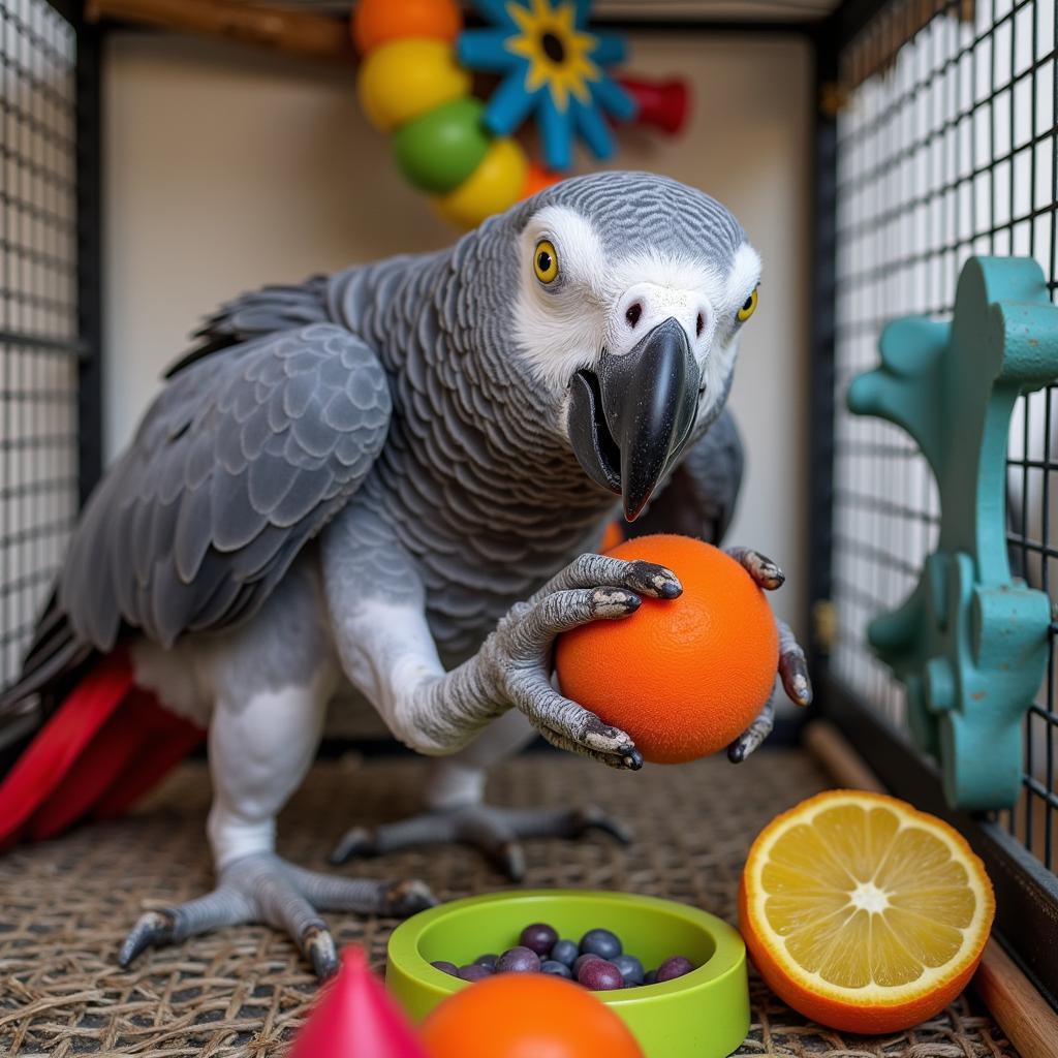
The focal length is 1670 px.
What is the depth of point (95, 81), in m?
0.76
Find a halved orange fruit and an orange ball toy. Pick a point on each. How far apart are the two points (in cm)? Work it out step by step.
Halved orange fruit: pixel (864, 911), depth ≈ 50.4 cm
Orange ball toy: pixel (677, 656), depth ≈ 45.9 cm
Gap in the image plane ≈ 10.1 cm
Depth gap = 50.4 − 45.9 = 4.5 cm
Total distance = √(gap in the image plane² + depth gap²) = √(10.1² + 4.5²) = 11.1 cm
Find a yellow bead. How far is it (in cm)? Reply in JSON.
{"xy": [408, 81], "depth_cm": 69.1}
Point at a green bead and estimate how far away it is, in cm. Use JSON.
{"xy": [442, 145], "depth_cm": 69.3}
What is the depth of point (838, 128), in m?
0.79
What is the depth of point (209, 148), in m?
0.79
